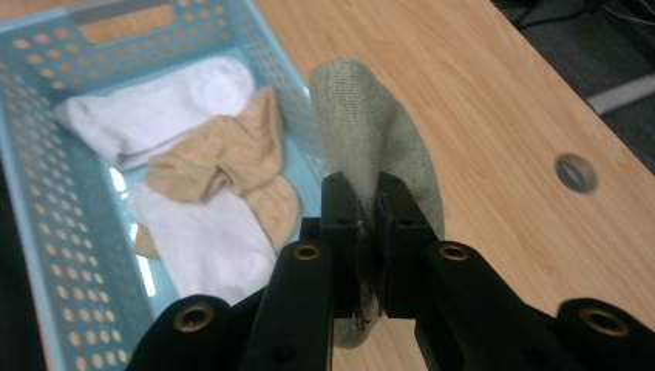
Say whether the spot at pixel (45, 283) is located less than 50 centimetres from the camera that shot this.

Yes.

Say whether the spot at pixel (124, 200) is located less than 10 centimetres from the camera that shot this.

No.

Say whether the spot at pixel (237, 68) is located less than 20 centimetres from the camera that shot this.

No.

